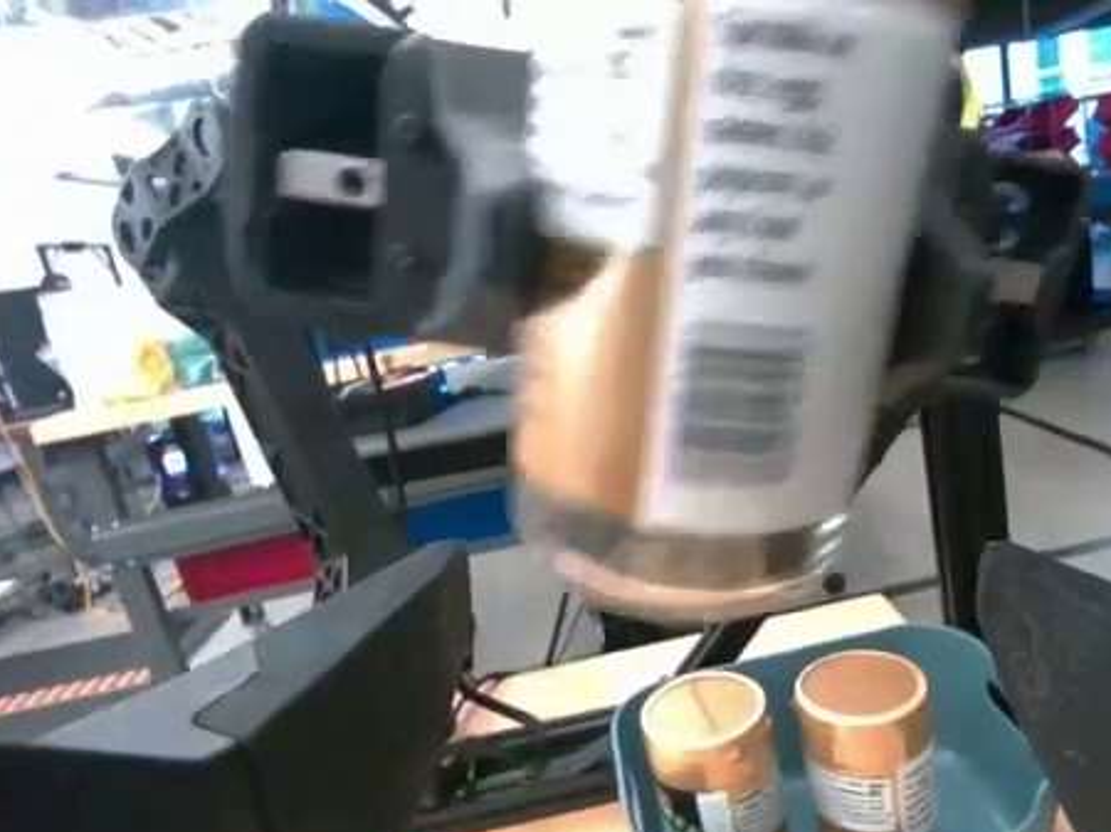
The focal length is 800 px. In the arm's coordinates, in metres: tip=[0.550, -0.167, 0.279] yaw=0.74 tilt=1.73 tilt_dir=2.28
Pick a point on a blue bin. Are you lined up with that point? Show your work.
Blue bin: pixel (998, 806)
Spot straight below the gripper: (725, 591)
Offset right in the image ≈ 0.127 m
Offset up in the image ≈ 0.271 m (measured in the arm's xy plane; from this camera angle, the point appears below the landing spot)
Image right, in the arm's axes = (cos(yaw), sin(yaw)) = (cos(0.74), sin(0.74)) = (0.738, 0.674)
Image up, in the arm's axes = (-sin(yaw), cos(yaw)) = (-0.674, 0.738)
Move = offset right × image right + offset up × image up = 0.127 × (0.738, 0.674) + 0.271 × (-0.674, 0.738) = (-0.089, 0.286) m
Target = tip + move = (0.550, -0.167) + (-0.089, 0.286) = (0.461, 0.119) m
Length of the move = √((-0.089)² + 0.286²) = 0.300 m
Lined up (within 0.02 m)? 0.300 ≥ 0.02, so no
